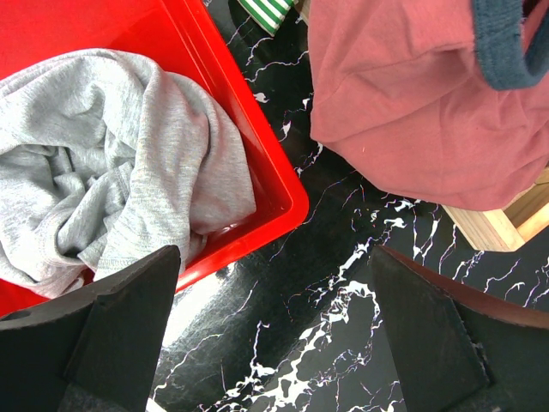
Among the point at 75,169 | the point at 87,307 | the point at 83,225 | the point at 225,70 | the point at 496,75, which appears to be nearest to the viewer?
the point at 87,307

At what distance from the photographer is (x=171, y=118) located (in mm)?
252

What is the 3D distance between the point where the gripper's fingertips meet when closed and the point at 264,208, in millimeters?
178

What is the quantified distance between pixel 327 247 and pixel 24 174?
0.27m

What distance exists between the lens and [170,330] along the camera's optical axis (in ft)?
1.05

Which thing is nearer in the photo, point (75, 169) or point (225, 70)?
point (225, 70)

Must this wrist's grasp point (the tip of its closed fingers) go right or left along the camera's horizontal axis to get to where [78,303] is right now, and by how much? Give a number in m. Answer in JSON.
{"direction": "left", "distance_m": 0.048}

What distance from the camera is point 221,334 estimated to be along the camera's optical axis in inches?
12.74

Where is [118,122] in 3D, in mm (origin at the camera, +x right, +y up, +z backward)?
(-124, 68, -260)

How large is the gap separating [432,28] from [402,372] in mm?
139

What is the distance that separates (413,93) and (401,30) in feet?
0.14

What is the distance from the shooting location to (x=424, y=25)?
0.14 meters

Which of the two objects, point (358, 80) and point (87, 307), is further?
point (358, 80)

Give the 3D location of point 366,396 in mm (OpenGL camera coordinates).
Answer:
(88, -184, -329)

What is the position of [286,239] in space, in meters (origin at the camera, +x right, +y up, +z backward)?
(0.009, -0.029, -0.334)

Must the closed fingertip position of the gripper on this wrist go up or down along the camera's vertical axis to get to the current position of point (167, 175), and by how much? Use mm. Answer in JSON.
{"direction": "up", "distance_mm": 43}

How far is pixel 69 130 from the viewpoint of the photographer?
25.7cm

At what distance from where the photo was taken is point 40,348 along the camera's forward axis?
0.205 feet

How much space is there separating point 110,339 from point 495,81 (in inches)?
7.31

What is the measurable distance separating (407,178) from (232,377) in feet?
0.80

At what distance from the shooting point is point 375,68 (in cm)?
17.5

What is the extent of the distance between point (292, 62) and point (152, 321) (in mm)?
304

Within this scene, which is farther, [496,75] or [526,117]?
[526,117]

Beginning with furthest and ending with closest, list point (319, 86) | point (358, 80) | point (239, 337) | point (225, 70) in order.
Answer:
point (239, 337)
point (225, 70)
point (319, 86)
point (358, 80)

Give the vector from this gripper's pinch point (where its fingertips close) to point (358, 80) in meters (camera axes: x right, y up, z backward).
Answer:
(0.048, 0.093, -0.042)

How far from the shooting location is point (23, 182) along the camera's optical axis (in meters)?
0.26

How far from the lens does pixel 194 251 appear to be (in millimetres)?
284
